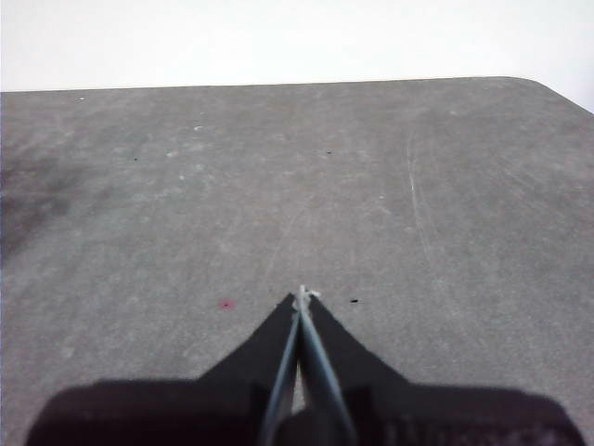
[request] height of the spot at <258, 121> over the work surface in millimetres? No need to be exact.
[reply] 0
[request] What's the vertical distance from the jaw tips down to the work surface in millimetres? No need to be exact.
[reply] 117
